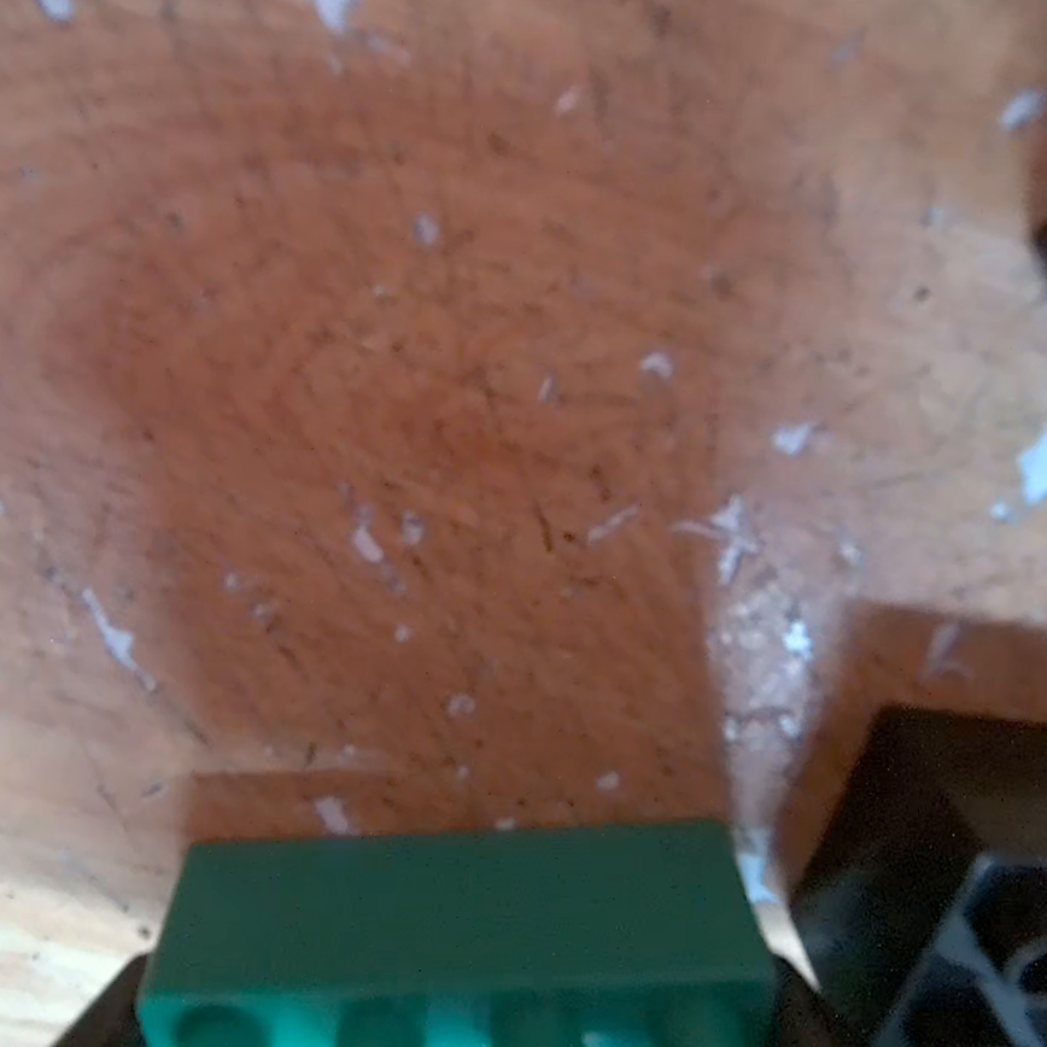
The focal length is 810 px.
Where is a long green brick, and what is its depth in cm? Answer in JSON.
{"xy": [415, 1011], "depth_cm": 8.1}
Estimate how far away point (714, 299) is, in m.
0.070
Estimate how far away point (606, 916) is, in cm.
8.5
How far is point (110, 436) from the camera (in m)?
0.075
